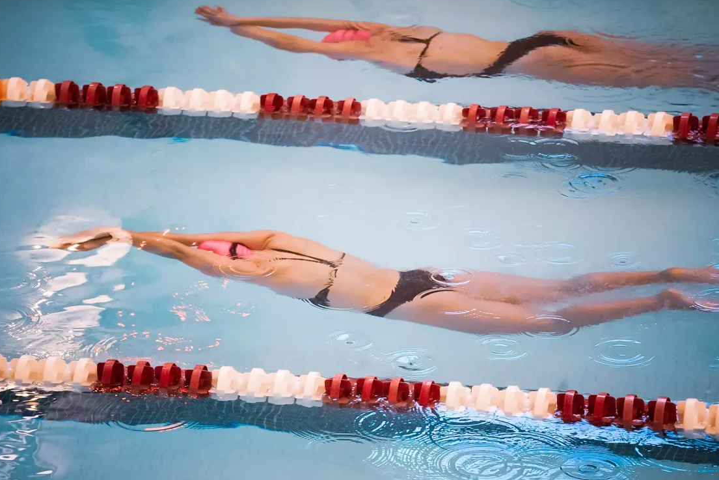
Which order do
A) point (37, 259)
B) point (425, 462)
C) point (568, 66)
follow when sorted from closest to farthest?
point (425, 462)
point (37, 259)
point (568, 66)

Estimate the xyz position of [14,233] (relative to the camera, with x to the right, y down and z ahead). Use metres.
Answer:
(-1.42, -0.03, 6.96)

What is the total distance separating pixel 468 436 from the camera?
569cm

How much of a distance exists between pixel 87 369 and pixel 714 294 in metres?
2.37

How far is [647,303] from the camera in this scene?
21.2 ft

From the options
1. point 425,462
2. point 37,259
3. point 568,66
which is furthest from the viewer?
point 568,66

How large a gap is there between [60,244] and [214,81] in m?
1.80

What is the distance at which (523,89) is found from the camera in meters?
8.29

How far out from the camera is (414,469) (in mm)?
5481

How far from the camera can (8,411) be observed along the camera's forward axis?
18.9ft

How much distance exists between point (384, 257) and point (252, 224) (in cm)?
63

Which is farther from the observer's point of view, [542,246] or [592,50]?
[592,50]

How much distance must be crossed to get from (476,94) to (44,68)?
215 cm

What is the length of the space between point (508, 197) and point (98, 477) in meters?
2.61

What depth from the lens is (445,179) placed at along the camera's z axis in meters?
7.56

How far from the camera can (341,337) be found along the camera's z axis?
6.30 metres

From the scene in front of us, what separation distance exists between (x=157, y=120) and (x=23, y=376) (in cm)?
240

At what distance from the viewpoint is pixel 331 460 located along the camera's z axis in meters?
5.55

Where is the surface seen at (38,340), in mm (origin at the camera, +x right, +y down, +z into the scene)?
(-1175, 369, 6192)

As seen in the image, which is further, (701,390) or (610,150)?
(610,150)

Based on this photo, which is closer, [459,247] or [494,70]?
[459,247]

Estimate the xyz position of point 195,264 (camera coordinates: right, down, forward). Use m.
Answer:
(-0.66, 0.10, 6.82)

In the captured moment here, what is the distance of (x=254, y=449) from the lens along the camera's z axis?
18.5 ft
